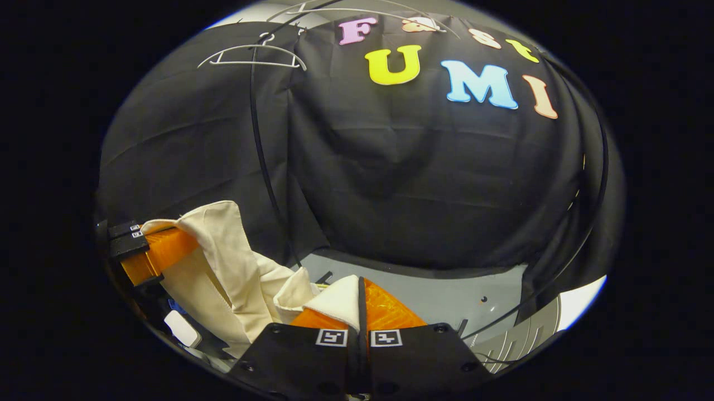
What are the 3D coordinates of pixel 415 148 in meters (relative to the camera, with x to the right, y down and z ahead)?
(0.237, -0.261, 0.677)

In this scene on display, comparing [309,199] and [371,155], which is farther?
[309,199]

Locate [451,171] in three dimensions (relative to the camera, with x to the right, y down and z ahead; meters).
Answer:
(0.387, -0.158, 0.659)

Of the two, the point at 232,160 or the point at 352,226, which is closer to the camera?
the point at 232,160

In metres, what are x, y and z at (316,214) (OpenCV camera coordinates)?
(-0.247, 0.063, 1.018)

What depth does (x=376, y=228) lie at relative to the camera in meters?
0.92

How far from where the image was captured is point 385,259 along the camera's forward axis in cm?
103.3

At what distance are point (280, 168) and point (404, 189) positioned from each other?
60.9 centimetres

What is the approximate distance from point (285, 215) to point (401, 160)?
2.189ft

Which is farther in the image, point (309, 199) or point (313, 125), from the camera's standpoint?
point (309, 199)

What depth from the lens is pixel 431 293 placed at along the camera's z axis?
0.81 meters

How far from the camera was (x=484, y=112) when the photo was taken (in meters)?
0.52

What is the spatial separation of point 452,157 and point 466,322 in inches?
33.77

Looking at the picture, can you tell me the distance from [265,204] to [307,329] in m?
0.88

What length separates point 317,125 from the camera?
76.9 cm

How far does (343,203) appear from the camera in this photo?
2.979 feet

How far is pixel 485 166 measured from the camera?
23.58 inches

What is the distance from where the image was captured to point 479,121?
543mm

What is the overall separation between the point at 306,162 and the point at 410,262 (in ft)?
2.82

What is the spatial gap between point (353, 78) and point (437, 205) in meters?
0.79

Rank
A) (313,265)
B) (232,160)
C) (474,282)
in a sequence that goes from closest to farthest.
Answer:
(232,160) → (474,282) → (313,265)

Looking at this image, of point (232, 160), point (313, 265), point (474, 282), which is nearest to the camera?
point (232, 160)

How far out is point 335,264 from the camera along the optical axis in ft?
3.57
